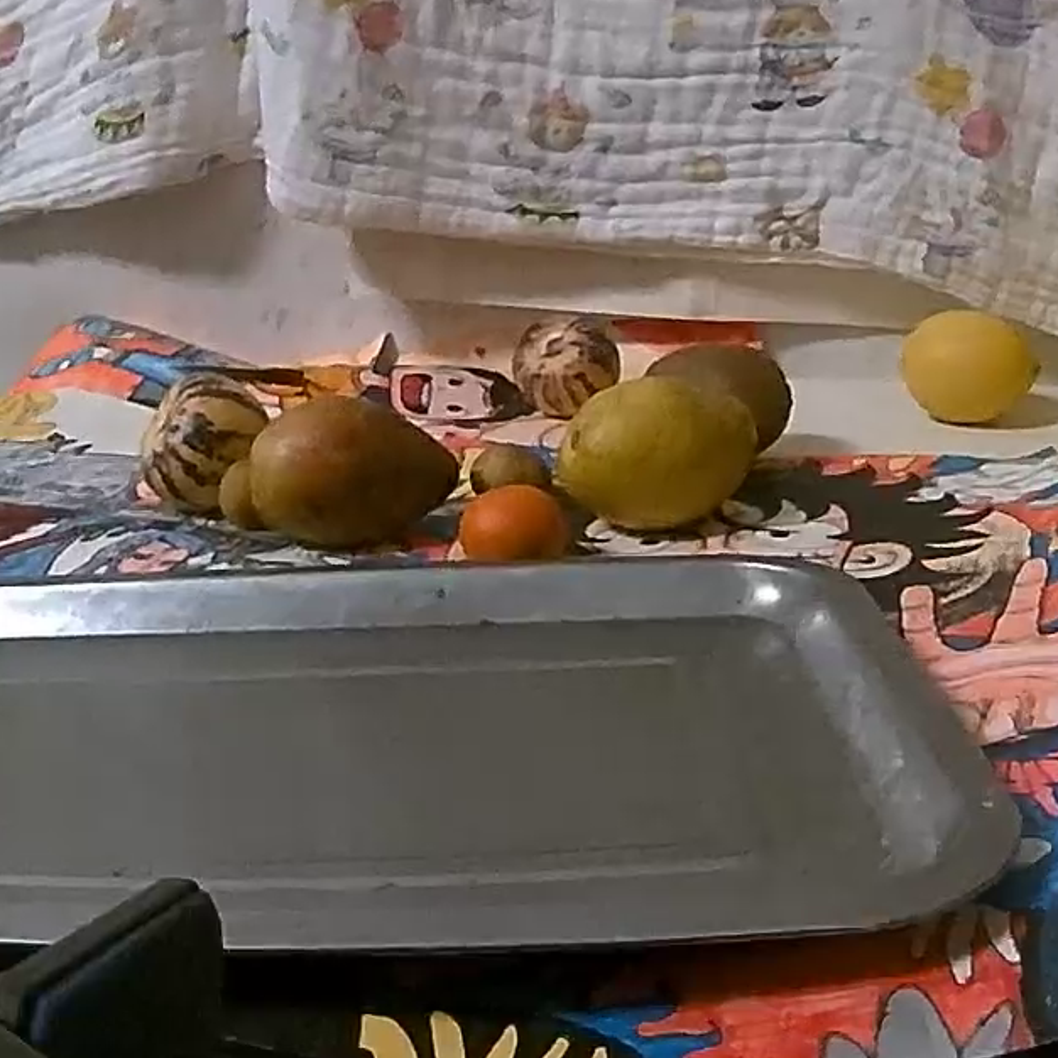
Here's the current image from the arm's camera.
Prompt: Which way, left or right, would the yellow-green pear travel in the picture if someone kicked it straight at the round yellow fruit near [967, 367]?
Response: right

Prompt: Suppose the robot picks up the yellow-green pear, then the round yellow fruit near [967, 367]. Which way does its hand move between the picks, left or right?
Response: right

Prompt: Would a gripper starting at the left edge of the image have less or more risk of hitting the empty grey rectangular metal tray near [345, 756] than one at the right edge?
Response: more

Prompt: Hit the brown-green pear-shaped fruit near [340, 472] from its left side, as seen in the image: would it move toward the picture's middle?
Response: yes

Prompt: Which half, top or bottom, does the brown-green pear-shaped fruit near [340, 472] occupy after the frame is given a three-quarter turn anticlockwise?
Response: top

